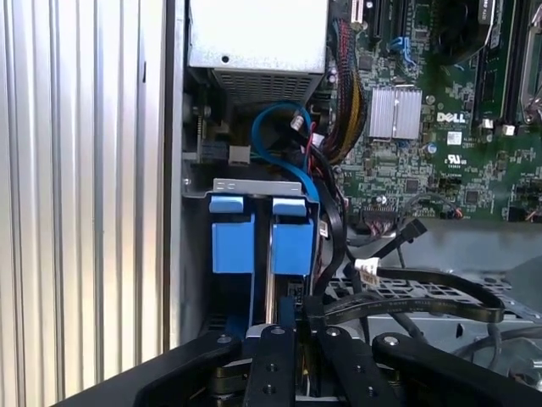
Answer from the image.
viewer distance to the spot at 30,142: 30.9 cm
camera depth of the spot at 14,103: 30.4 cm
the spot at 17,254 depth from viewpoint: 32.0 cm
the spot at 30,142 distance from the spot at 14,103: 3.6 cm
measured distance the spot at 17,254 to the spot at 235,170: 25.3 cm
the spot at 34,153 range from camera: 31.0 cm
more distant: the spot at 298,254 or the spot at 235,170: the spot at 235,170
